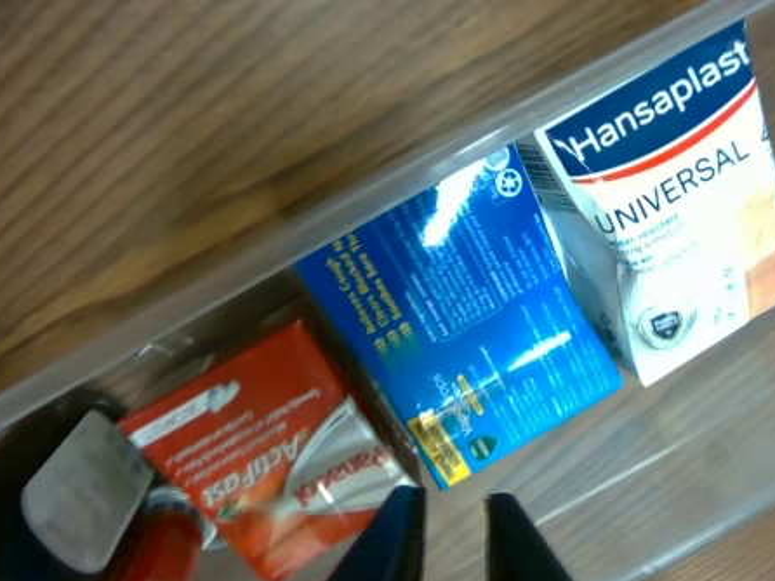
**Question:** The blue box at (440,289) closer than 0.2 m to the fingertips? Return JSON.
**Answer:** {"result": true}

